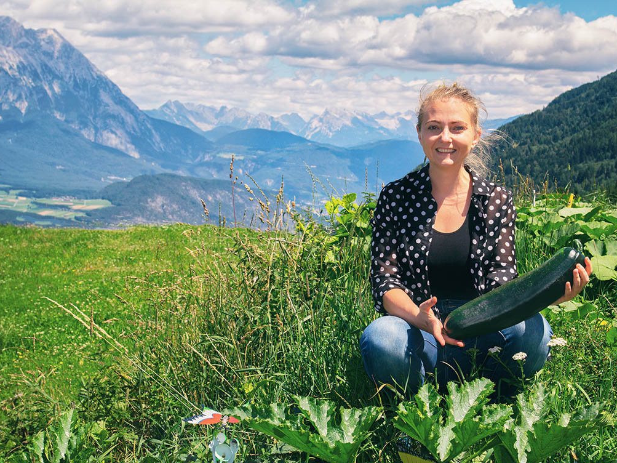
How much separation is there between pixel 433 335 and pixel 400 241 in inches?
23.6

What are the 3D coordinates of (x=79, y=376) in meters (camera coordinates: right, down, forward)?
(-2.05, 1.30, 4.68)

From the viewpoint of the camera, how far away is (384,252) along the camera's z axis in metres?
2.91

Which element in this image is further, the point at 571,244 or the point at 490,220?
the point at 571,244

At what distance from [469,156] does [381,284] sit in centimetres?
105

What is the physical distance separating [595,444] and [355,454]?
1142mm

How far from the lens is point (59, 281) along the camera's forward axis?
807 centimetres

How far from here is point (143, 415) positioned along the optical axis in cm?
314

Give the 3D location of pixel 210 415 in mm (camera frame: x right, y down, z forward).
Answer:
(-391, 734, 2077)

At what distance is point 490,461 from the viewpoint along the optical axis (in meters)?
2.31

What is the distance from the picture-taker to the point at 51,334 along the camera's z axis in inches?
237

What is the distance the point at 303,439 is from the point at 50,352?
4440mm

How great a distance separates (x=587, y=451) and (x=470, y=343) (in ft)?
2.33

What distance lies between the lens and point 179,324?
147 inches

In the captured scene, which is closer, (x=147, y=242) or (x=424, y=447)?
(x=424, y=447)

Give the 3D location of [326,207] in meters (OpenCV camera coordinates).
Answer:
(0.16, -0.21, 4.53)

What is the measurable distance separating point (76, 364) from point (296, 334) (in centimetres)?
295

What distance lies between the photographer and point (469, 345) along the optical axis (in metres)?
2.75

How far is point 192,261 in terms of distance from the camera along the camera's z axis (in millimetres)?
7701

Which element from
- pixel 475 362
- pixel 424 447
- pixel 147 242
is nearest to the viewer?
pixel 424 447

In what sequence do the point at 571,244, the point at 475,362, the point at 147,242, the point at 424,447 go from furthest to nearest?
the point at 147,242 > the point at 571,244 > the point at 475,362 > the point at 424,447

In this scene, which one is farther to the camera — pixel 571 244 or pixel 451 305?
pixel 571 244

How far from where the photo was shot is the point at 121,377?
3.43 m
